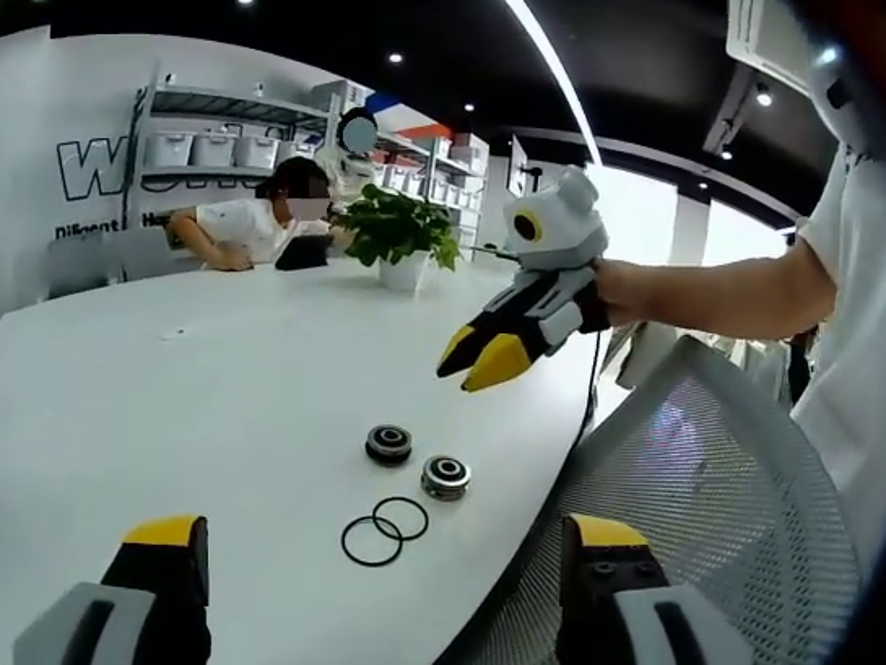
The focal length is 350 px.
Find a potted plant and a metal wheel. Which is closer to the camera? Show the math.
Potted plant: at (402, 231), depth ≈ 89.5 cm
Metal wheel: at (446, 475), depth ≈ 27.5 cm
Comparison: 27.5 < 89.5
Closer: metal wheel
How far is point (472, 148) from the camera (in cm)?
390.1
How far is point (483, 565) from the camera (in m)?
0.213
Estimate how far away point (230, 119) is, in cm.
205.9
